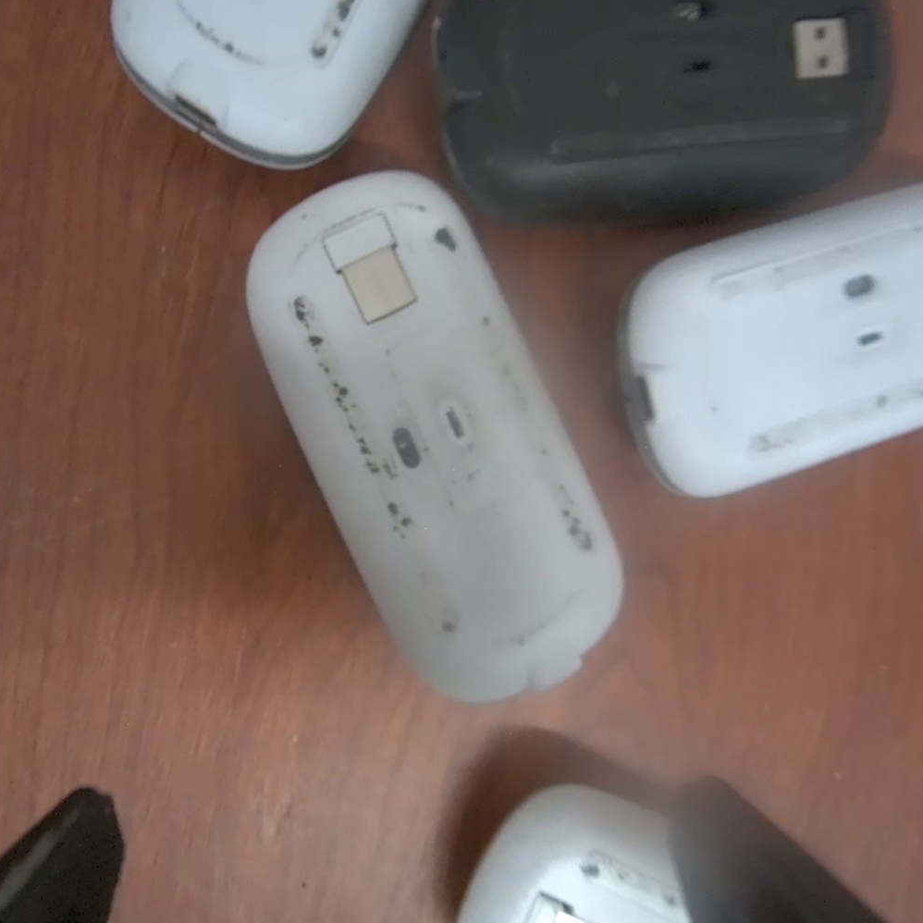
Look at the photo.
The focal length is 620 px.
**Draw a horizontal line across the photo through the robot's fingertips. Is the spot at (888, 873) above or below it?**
Below.

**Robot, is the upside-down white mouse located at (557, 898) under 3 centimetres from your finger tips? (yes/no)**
No.

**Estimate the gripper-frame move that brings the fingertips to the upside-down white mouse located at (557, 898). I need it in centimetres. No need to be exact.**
3 to the right, 6 down, 2 forward

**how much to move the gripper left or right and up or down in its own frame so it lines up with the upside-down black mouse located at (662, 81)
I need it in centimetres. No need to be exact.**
6 to the right, 9 up

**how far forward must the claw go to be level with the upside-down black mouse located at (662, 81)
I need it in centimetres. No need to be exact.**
9

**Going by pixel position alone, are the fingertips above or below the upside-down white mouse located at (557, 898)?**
Above.

